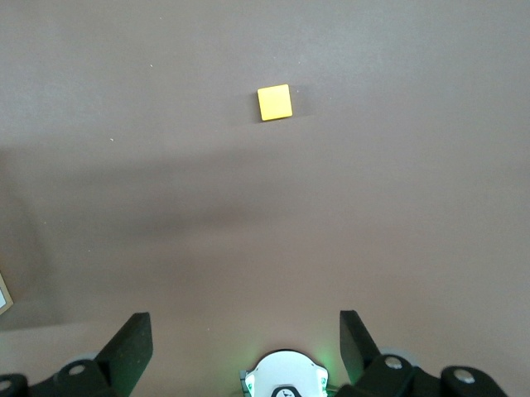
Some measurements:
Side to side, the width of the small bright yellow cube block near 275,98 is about 2.0 in.
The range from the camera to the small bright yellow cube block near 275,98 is 20.6 in.
